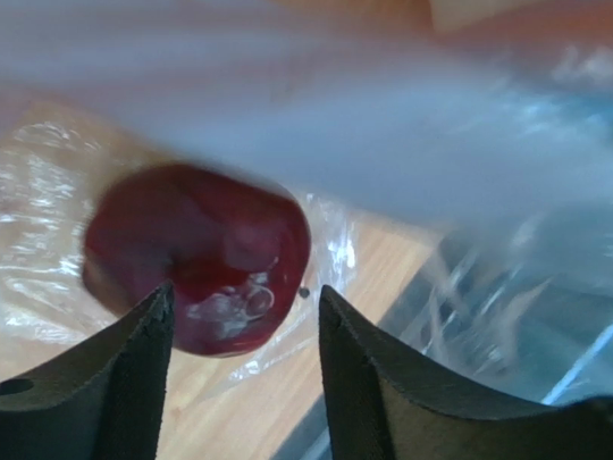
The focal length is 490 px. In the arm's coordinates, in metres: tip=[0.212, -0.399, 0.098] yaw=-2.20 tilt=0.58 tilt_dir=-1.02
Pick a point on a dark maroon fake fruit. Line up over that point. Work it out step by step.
Dark maroon fake fruit: at (190, 228)
Where the gripper would land: (207, 220)
Error right in the picture ≈ -0.007 m
Error up in the picture ≈ -0.004 m
Picture right, in the arm's axes = (cos(yaw), sin(yaw)) = (cos(-2.20), sin(-2.20)) = (-0.589, -0.808)
Picture up, in the arm's axes = (-sin(yaw), cos(yaw)) = (0.808, -0.589)
Move = error right × picture right + error up × picture up = -0.007 × (-0.589, -0.808) + (-0.004) × (0.808, -0.589) = (0.001, 0.008) m
New position = tip + move = (0.212, -0.399) + (0.001, 0.008) = (0.213, -0.391) m
Distance to move = √(0.001² + 0.008²) = 0.008 m
Lined up to begin with (within 0.02 m)? 0.008 < 0.02, so yes
